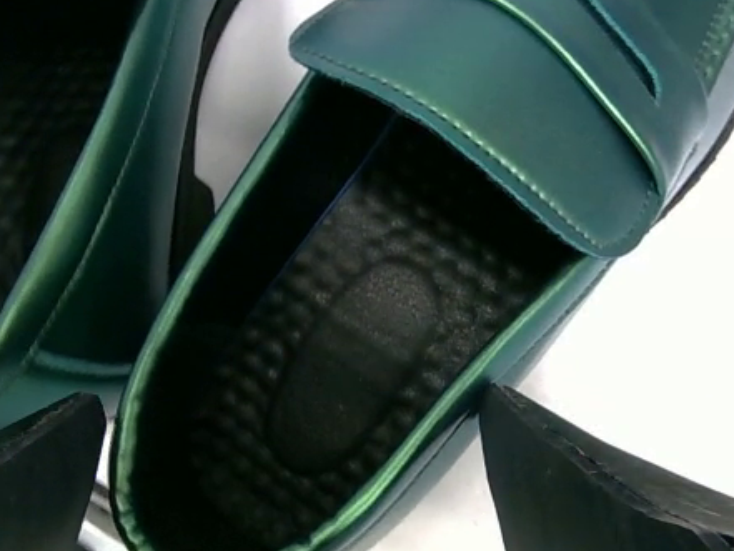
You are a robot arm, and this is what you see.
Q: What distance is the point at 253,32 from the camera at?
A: ~0.238 m
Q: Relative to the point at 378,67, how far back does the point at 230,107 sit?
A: ~0.104 m
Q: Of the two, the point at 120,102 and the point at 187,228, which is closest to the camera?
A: The point at 120,102
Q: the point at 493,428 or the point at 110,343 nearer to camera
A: The point at 493,428
